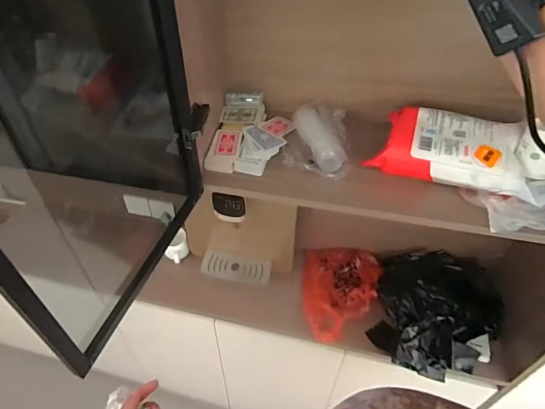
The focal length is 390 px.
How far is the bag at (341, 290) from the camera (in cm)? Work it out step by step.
Opposite edges: (334, 248), (334, 343)
True size ~ 26.2 cm
Size in pixels = 343 - 248 = 95 px
Depth = focal length * true size / size in pixels = 390 * 26.2 / 95 = 107.6 cm
